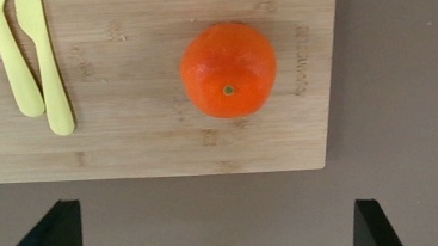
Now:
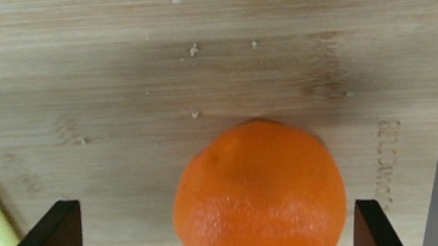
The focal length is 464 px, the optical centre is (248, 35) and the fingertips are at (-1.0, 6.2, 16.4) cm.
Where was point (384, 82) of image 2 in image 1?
[298, 2]
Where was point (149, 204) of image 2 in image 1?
[159, 86]
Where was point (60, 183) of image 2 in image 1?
[104, 69]
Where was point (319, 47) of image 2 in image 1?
out of view
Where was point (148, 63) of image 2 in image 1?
out of view
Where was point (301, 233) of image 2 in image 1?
[252, 68]
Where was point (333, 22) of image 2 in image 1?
out of view
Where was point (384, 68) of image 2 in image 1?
out of view
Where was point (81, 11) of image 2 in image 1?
out of view
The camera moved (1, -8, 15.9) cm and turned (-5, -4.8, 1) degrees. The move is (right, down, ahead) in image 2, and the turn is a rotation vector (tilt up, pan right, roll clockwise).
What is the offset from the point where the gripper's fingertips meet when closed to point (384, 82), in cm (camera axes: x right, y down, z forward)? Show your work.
In image 1: (298, 2)
Lens distortion: small
With the camera's turn undone = (298, 2) rotated by (5, 4.8, -1) degrees = (338, -41)
Disparity in y = -41 - 82 = -123 px
Pixels from centre = -41 - 35 = -76 px
Depth = (focal length * move down - pixels from centre * move ahead) / disparity = (464 * (-8) - (-76) * 15.9) / (-123) = (-3712 - (-1208.4)) / (-123) = -2503.6 / (-123) = 20.4 cm
Right of the camera = (x - centre x) * depth / focal length = (384 - 248) * 20.4 / 464 = 6.0 cm
Down from the camera = (y - centre y) * depth / focal length = (82 - 35) * 20.4 / 464 = 2.1 cm
From the fingertips = (right, down, depth) - fingertips = (6.0, 2.1, 20.4) - (-1.0, 6.2, 16.4) = (7.0, -4.1, 4.0) cm
Between the fingers? no
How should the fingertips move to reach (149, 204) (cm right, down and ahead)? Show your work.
In image 1: (159, 86)
Lens distortion: small
With the camera's turn undone = (159, 86) rotated by (5, 4.8, -1) degrees = (200, 46)
Disparity in y = 46 - 204 = -158 px
Pixels from centre = 46 - 35 = 11 px
Depth = (focal length * move down - pixels from centre * move ahead) / disparity = (464 * (-8) - 11 * 15.9) / (-158) = (-3712 - 174.9) / (-158) = -3886.9 / (-158) = 24.6 cm
Right of the camera = (x - centre x) * depth / focal length = (149 - 248) * 24.6 / 464 = -5.2 cm
Down from the camera = (y - centre y) * depth / focal length = (204 - 35) * 24.6 / 464 = 9.0 cm
From the fingertips = (right, down, depth) - fingertips = (-5.2, 9.0, 24.6) - (-1.0, 6.2, 16.4) = (-4.2, 2.8, 8.2) cm
Between the fingers? no
